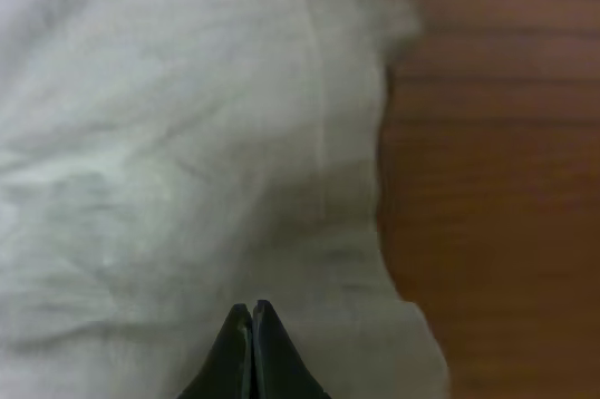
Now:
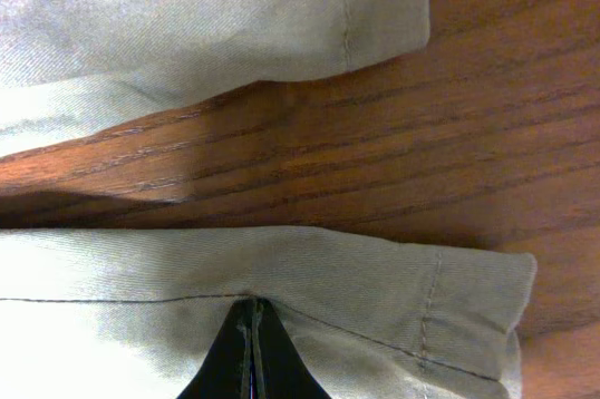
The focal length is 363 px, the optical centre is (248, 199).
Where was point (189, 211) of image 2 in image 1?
out of view
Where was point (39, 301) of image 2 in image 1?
out of view
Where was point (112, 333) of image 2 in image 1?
out of view
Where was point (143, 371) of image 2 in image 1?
out of view
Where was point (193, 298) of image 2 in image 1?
out of view
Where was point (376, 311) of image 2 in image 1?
out of view
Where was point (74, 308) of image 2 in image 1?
out of view
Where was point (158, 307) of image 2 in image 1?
out of view
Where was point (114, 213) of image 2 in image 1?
out of view
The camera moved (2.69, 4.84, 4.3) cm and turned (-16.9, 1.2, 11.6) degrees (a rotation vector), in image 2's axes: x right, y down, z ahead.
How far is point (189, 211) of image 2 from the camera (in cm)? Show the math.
Match in image 1: out of view, so can't triangulate
Depth ≈ 9.5 cm
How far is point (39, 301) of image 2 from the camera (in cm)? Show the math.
Match in image 1: out of view, so can't triangulate
Depth ≈ 10.1 cm
